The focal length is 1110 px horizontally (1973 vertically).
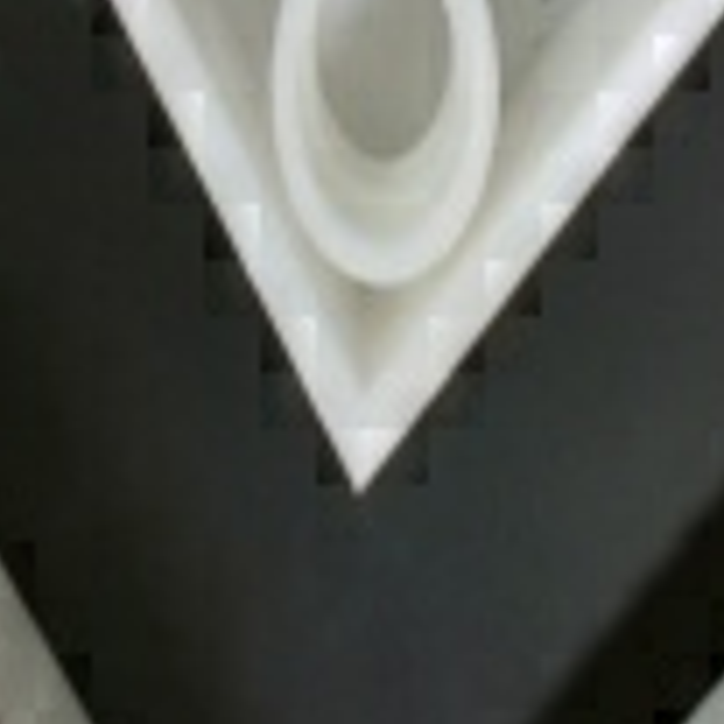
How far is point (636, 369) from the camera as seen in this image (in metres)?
0.197

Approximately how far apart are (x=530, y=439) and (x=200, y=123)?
0.075 m

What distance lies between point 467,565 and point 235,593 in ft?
0.138

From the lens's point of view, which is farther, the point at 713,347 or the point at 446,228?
the point at 713,347

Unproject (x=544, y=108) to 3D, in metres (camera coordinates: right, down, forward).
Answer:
(0.028, -0.022, 0.168)

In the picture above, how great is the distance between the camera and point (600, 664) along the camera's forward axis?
0.686ft

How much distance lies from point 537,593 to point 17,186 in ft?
0.330

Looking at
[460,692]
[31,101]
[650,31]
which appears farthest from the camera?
[460,692]

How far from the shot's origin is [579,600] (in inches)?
8.12

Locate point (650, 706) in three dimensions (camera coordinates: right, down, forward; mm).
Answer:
(54, 36, 211)

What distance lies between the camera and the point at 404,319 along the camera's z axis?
0.541ft

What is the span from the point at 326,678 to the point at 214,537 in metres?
0.026

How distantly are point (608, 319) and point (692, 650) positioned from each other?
0.135 feet

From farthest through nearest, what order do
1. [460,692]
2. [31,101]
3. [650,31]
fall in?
[460,692] → [31,101] → [650,31]

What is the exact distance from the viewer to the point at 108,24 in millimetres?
182

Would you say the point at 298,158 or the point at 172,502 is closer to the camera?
the point at 298,158

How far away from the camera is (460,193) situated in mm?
158

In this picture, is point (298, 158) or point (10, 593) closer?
point (298, 158)

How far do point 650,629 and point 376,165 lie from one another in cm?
7.5

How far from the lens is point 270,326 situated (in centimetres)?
19.3

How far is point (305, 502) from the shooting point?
200 mm

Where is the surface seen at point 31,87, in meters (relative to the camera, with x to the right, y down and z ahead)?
(-0.055, -0.026, 0.184)

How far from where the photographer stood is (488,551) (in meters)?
0.204
